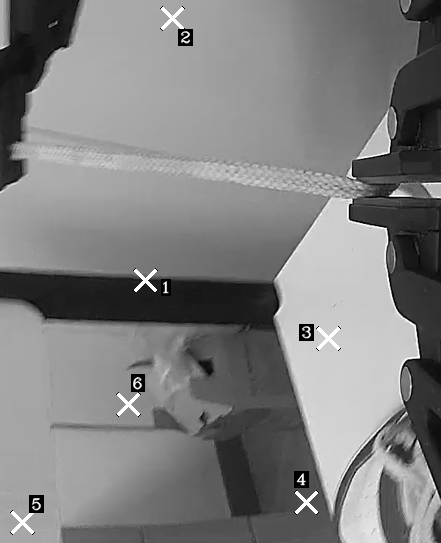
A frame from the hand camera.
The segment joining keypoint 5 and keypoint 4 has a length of 83.9 cm.
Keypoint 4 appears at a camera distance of 104.3 cm.
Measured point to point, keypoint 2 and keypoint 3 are 31.4 cm apart.
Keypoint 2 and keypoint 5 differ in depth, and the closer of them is keypoint 5.
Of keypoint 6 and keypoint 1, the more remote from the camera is keypoint 6.
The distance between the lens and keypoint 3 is 39.9 cm.
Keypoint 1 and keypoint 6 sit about 72.8 cm from each other.
